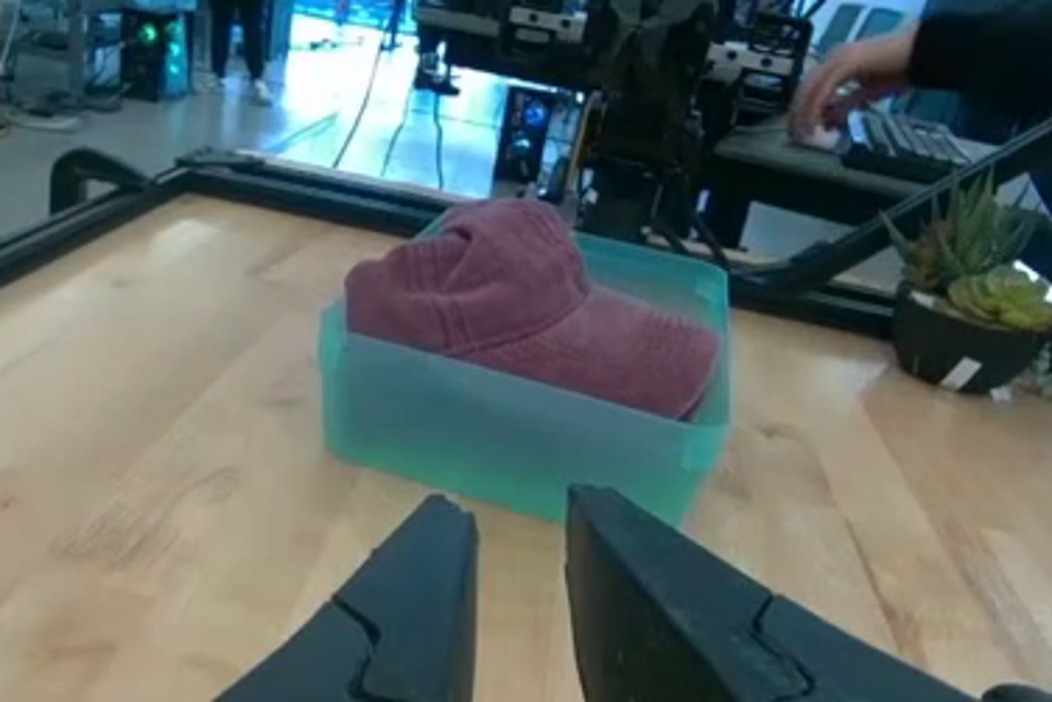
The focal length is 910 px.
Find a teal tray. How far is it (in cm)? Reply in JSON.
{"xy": [493, 437], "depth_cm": 40.2}
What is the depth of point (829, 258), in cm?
71.1
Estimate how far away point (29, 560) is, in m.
0.332
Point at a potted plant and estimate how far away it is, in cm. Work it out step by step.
Pixel: (977, 317)
Opposite edges: (945, 211), (998, 388)
Span in the image = √((998 − 945)² + (388 − 211)²) = 185 px
Physical span ≈ 13.2 cm
Distance = focal length × physical span / span in the image = 910 × 13.2 / 185 = 64.9 cm
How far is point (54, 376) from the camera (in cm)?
45.6
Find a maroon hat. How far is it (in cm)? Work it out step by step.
Pixel: (482, 297)
Opposite edges: (391, 253), (721, 341)
Span in the image = √((721 − 391)² + (341 − 253)²) = 342 px
Physical span ≈ 16.6 cm
Distance = focal length × physical span / span in the image = 910 × 16.6 / 342 = 44.2 cm
